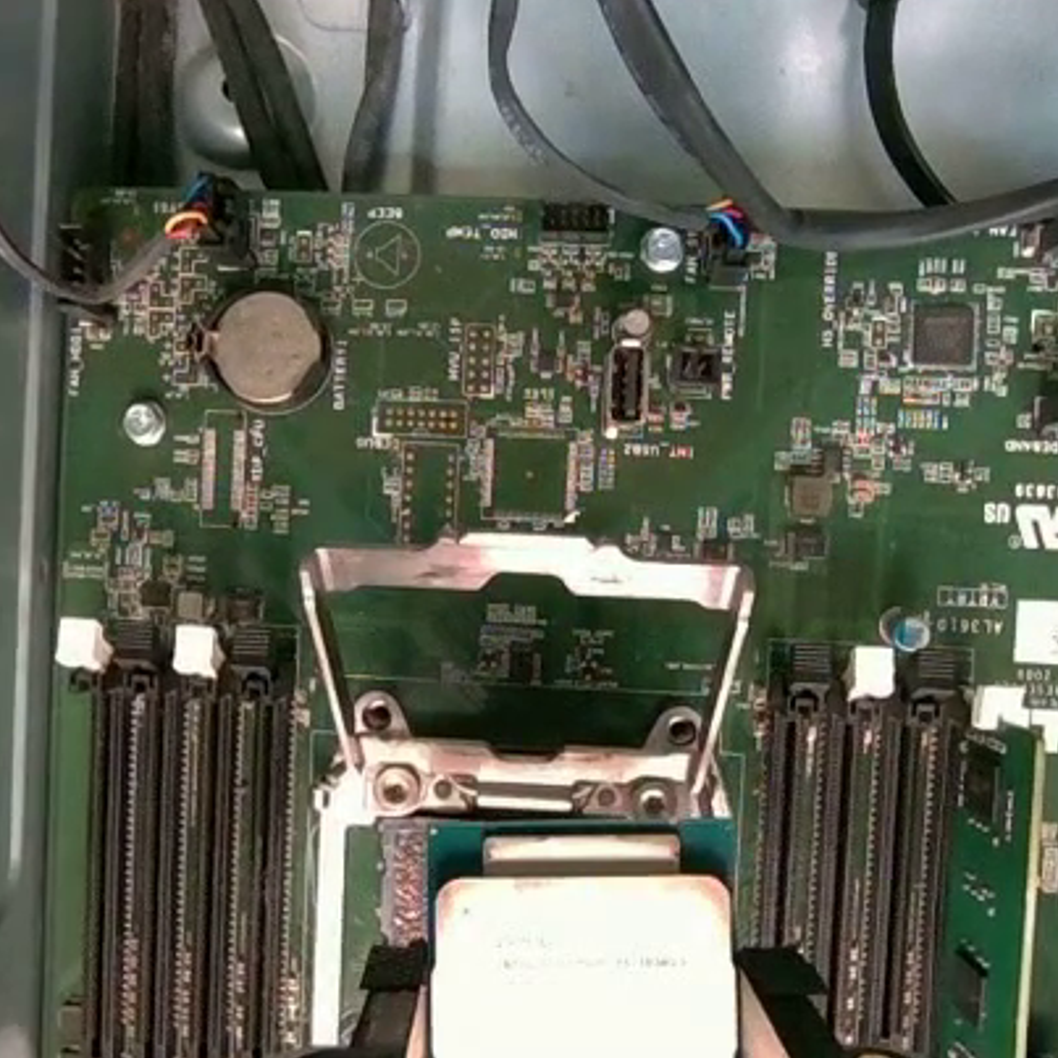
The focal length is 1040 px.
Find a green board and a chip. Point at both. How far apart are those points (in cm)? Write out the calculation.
Green board: pixel (909, 368), depth ≈ 18.8 cm
Chip: pixel (946, 326), depth ≈ 18.7 cm
Difference across the image ≈ 1.0 cm
Depth difference = 18.8 - 18.7 = 0.1 cm
Straight-line distance = sqrt(difference across the image^2 + depth difference^2) = sqrt(1.0^2 + 0.1^2) = 1.0 cm
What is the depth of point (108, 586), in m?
0.20
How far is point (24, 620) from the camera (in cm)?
18.8
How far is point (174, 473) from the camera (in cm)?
19.4
